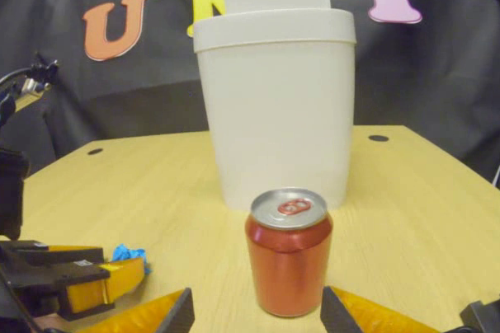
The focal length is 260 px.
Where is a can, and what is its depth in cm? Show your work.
Location: (290, 221)
Edges: (249, 252), (328, 252)
Span in pixels = 328 - 249 = 79 px
Physical span ~ 5.9 cm
Distance from the camera = focal length * physical span / span in pixels = 260 * 5.9 / 79 = 19.4 cm
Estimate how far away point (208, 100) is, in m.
0.327
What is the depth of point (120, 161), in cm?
64.9
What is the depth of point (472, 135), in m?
0.656
